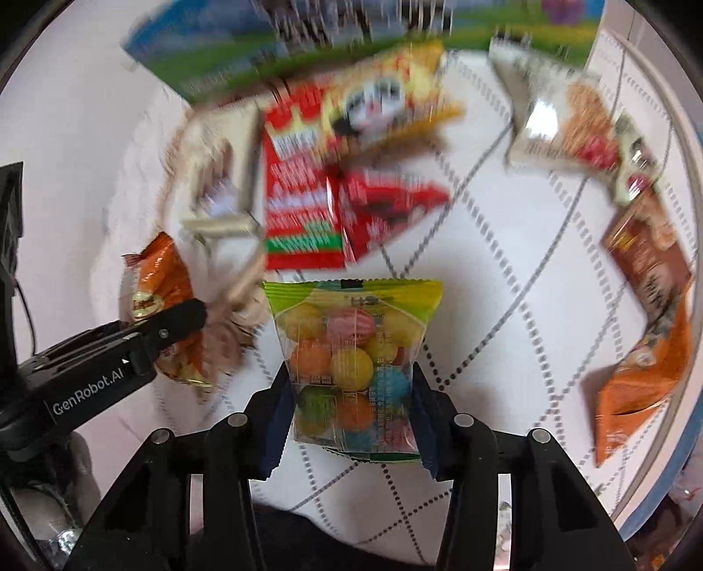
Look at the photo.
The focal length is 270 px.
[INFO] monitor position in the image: Not found.
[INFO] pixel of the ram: No ram in this image.
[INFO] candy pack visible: Yes.
